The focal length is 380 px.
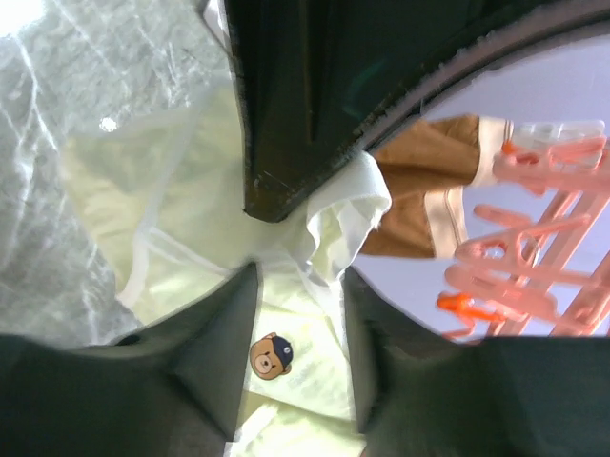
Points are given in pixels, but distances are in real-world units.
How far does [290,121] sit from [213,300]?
55 millimetres

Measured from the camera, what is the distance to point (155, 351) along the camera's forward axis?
64mm

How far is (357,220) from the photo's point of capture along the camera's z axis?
0.11 m

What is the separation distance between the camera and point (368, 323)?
8.8cm

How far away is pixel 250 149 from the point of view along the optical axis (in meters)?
0.12

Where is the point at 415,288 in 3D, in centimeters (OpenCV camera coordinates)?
(18.1, 10.8, 65.8)

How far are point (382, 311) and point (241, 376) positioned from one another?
0.05 meters

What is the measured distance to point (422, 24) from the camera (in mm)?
82

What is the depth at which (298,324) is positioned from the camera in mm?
182

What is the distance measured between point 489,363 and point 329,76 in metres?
0.09

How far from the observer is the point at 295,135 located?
10.9 centimetres

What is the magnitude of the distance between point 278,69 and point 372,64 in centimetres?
2.8

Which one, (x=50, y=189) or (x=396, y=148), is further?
(x=396, y=148)

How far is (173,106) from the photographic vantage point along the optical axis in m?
0.39

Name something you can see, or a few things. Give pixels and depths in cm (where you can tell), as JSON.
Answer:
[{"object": "small bear-face emblem", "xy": [269, 355], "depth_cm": 18.9}, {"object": "pale cream underwear", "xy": [182, 229]}]

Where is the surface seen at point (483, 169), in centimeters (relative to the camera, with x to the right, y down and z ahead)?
(17.3, -5.7, 37.6)

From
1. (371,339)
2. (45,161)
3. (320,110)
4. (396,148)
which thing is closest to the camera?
(371,339)

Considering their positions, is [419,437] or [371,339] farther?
[371,339]
